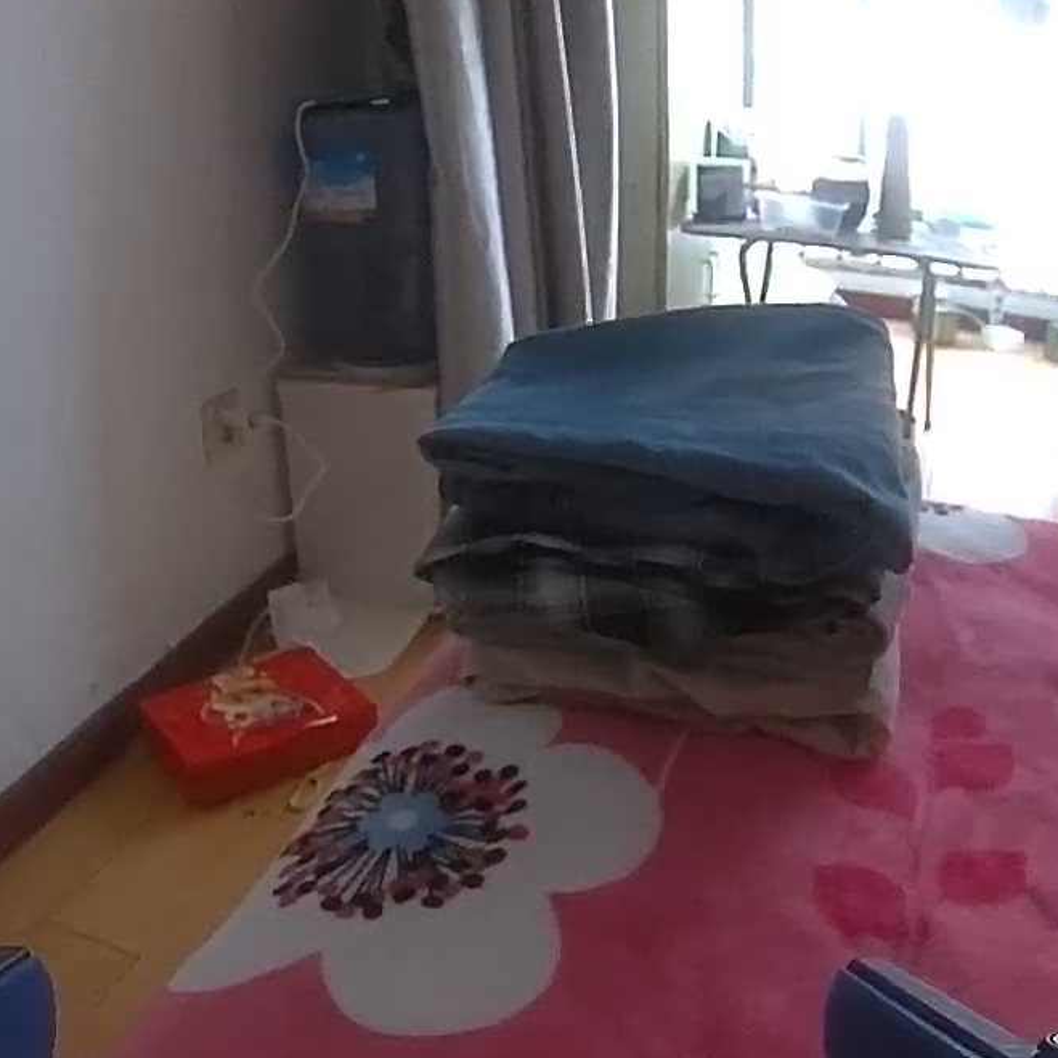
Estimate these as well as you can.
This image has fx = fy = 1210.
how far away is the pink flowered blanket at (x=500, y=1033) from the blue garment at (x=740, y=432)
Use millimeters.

315

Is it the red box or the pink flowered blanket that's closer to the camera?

pink flowered blanket

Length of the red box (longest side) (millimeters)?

263

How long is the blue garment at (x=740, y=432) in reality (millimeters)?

251

